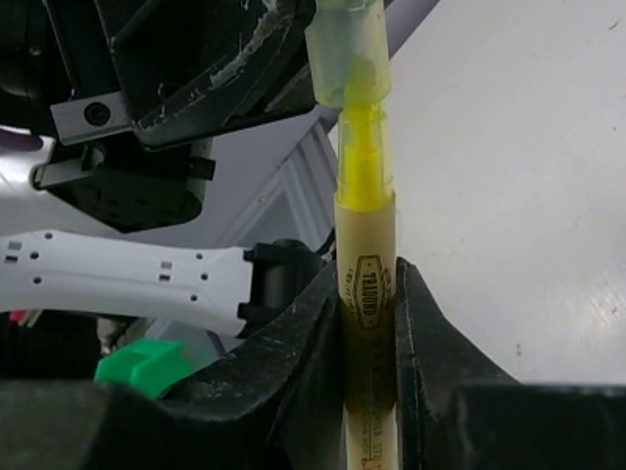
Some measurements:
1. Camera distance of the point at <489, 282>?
517mm
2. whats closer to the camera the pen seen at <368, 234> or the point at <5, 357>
the pen seen at <368, 234>
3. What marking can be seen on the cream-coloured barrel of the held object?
It bears dark printed lettering inside an elongated outlined emblem.
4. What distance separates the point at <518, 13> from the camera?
574mm
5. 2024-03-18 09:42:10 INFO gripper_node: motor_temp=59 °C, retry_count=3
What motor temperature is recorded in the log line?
59 °C
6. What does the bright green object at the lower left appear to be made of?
Plastic, by its appearance
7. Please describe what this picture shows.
Dark gripper fingers hold an upright cream and yellow marker-like object with a translucent top, with white and black robotic parts to the left and a pale surface to the right.
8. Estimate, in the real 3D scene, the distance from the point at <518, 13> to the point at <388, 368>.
544mm
